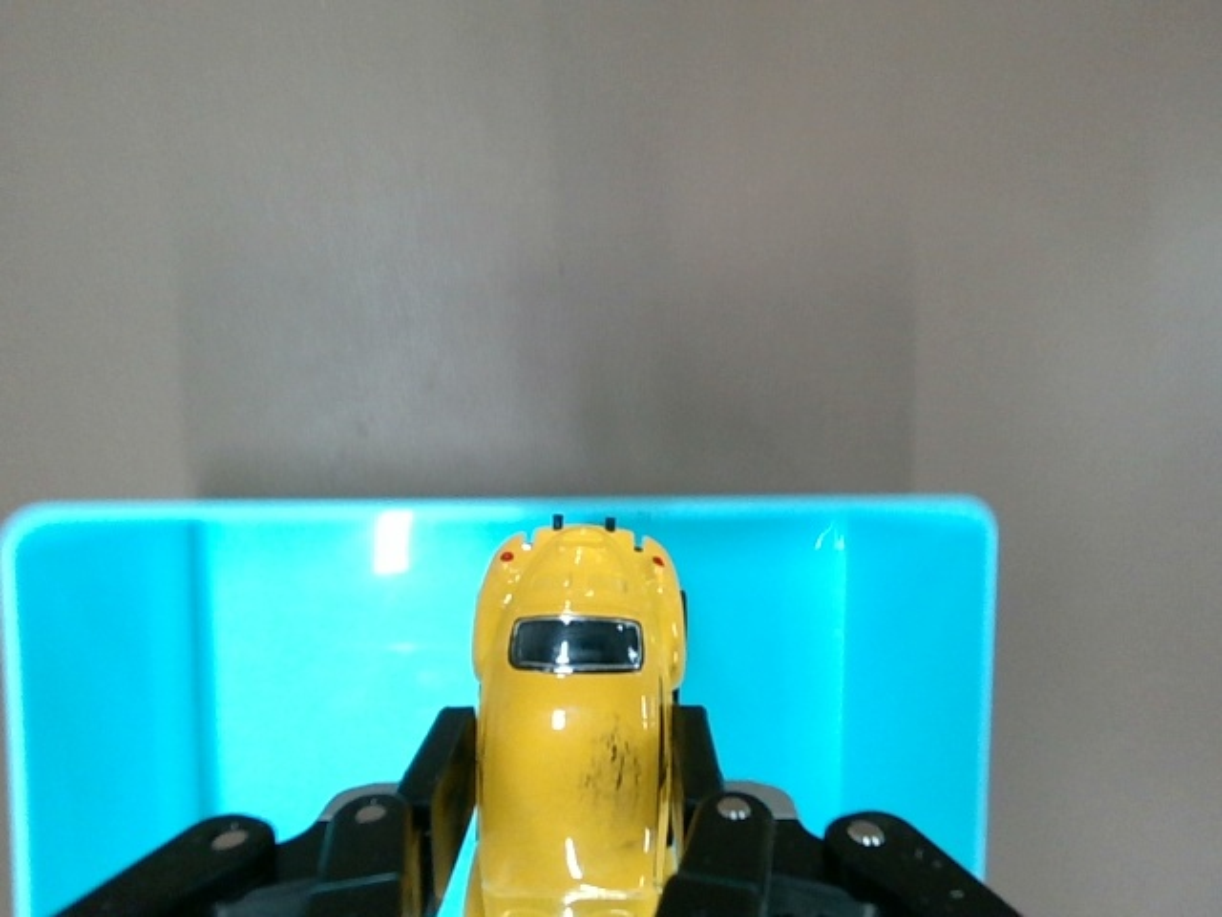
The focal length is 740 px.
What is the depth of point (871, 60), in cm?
34.5
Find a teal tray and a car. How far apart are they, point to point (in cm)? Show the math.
Teal tray: pixel (214, 658), depth ≈ 32.1 cm
Car: pixel (579, 639), depth ≈ 14.3 cm
Difference across the image ≈ 17.6 cm
Depth difference = 32.1 − 14.3 = 17.8 cm
Distance = √(difference across the image² + depth difference²) = √(17.6² + 17.8²) = 25.0 cm
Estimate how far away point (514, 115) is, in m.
0.326
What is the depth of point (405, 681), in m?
0.332
